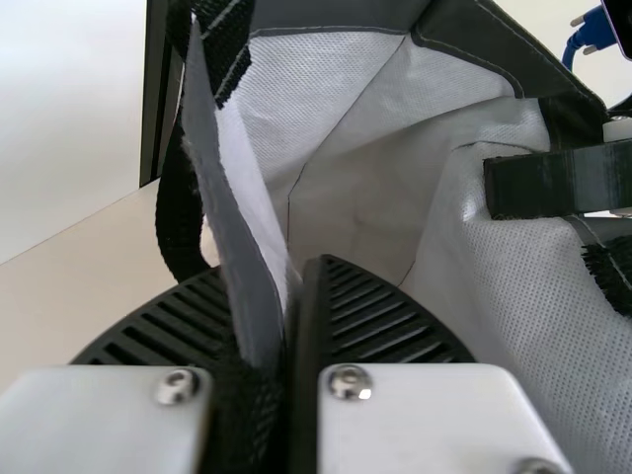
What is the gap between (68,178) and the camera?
340 mm

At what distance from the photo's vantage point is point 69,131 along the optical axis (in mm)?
301

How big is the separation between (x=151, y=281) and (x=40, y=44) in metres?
0.241

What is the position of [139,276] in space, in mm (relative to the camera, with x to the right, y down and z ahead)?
(-185, 48, 403)

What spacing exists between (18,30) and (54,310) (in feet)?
0.815

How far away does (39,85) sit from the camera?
252 mm

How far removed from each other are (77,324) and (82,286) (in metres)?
0.037

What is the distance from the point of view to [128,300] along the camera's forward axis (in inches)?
15.29

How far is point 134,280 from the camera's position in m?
0.399

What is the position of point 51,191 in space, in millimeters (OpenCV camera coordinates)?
(-233, -35, 336)

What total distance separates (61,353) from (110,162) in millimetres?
181

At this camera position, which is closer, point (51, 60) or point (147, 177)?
point (51, 60)

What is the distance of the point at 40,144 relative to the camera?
28.9 centimetres

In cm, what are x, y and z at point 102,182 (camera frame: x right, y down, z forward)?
(-21.3, -4.9, 38.1)

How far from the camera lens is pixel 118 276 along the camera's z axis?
1.295 feet

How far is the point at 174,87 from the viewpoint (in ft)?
1.164

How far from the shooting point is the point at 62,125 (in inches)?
11.47

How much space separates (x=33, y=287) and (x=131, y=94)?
0.677ft

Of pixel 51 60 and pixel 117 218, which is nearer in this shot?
pixel 51 60

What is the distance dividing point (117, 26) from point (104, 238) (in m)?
0.226

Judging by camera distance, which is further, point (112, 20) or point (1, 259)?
point (1, 259)
